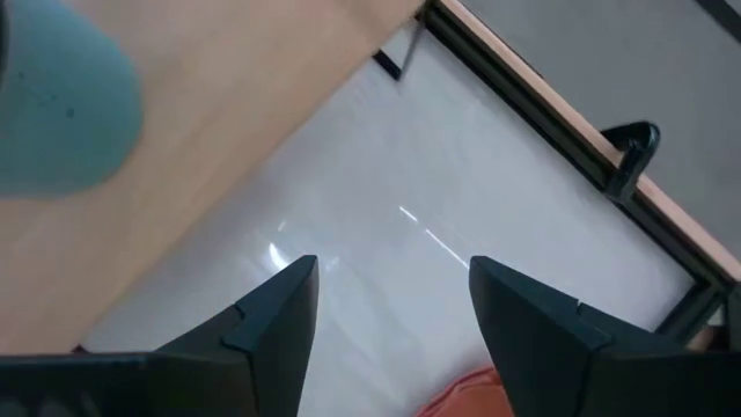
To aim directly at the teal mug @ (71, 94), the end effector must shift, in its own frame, up.
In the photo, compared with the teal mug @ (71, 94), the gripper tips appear lower.
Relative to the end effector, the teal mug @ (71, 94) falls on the left.
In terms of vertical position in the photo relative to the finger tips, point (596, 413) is further down.
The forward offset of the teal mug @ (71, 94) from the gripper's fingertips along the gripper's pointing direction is 0.06 m.
